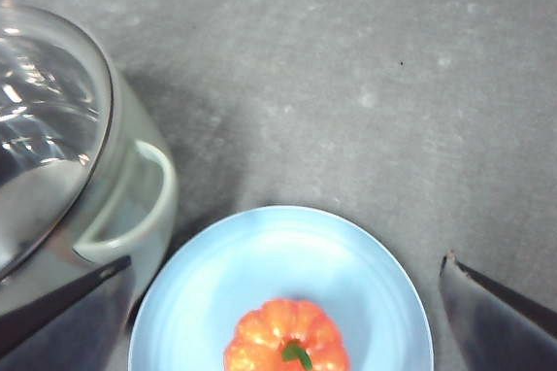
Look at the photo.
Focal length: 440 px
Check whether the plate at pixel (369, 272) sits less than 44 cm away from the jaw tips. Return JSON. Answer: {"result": true}
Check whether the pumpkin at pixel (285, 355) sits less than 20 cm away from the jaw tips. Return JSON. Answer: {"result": true}
